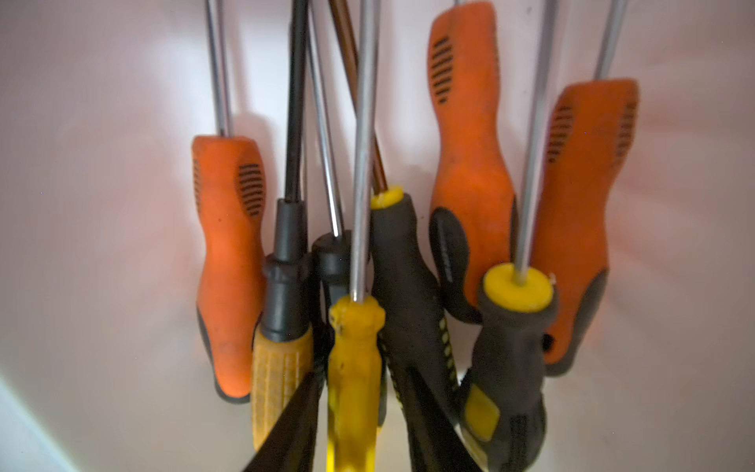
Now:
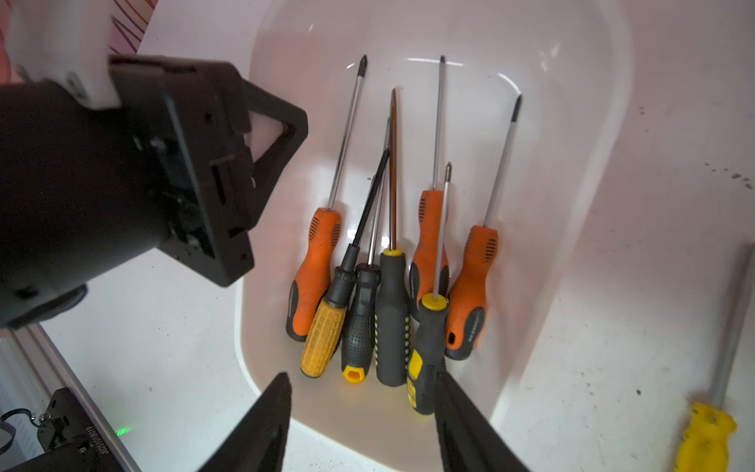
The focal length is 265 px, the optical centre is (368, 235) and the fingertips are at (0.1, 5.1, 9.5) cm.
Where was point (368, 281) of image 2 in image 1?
[337, 270]
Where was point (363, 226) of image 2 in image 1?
[299, 153]
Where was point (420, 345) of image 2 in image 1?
[490, 381]
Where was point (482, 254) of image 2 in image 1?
[609, 147]
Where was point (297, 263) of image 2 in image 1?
[196, 269]
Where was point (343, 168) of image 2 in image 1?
[229, 33]
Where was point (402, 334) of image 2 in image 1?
[437, 355]
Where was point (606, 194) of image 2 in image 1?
out of view
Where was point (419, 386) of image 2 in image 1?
[497, 453]
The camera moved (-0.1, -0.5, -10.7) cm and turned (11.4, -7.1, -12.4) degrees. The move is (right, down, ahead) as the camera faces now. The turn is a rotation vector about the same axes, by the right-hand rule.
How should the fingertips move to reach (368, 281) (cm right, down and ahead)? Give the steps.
In image 1: (337, 270)
Lens distortion: small
Corrected for the turn = (337, 270) rotated by (-11.4, 7.1, 12.4) degrees = (356, 321)
Parallax in y = 321 - 281 = 40 px
Pixels from centre = 321 - 235 = 86 px
Depth = (focal length * move down - pixels from centre * move ahead) / parallax = (265 * (-0.5) - 86 * (-10.7)) / 40 = (-132.5 - (-920.2)) / 40 = 787.7 / 40 = 19.7 cm
Right of the camera: about 0.0 cm
Down from the camera: about 3.1 cm
From the fingertips = (right, down, depth) - fingertips = (0.0, 3.1, 19.7) - (0.1, 5.1, 9.5) = (-0.1, -2.0, 10.2) cm
Between the fingers? no
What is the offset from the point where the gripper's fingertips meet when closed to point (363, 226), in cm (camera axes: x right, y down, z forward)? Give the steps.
In image 1: (299, 153)
Lens distortion: small, but non-square pixels can throw off triangulation
Estimated depth: about 20.6 cm
Right of the camera = (x - centre x) * depth / focal length = (363 - 368) * 20.6 / 265 = -0.4 cm
Down from the camera = (y - centre y) * depth / focal length = (226 - 235) * 20.6 / 265 = -0.7 cm
From the fingertips = (right, down, depth) - fingertips = (-0.4, -0.7, 20.6) - (0.1, 5.1, 9.5) = (-0.5, -5.8, 11.1) cm
Between the fingers? no
